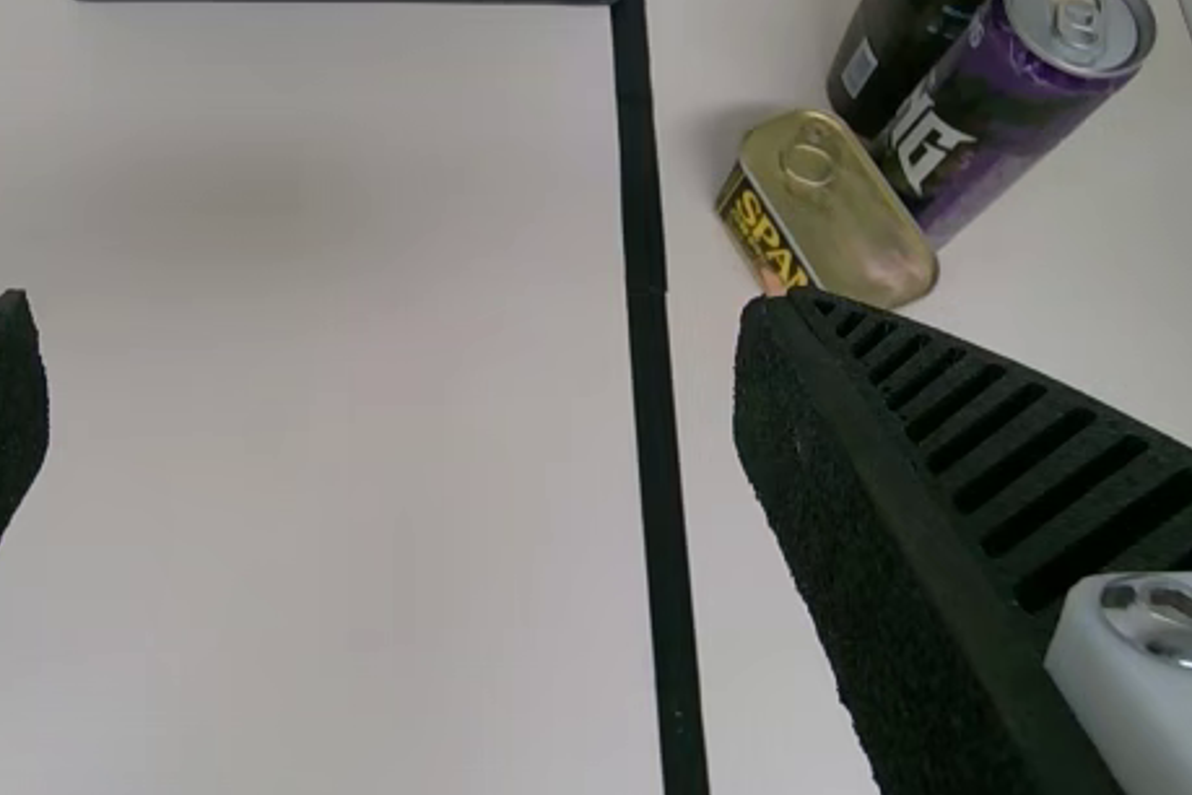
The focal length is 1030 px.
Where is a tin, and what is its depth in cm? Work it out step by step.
Pixel: (811, 214)
Edge pixels: (756, 269), (883, 180)
Size in the image = sqrt((883 - 756)**2 + (269 - 180)**2) = 155 px
True size ~ 6.7 cm
Depth = focal length * true size / size in the image = 1030 * 6.7 / 155 = 44.5 cm
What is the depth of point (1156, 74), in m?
0.543
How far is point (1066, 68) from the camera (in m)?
0.352
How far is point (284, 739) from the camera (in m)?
0.384
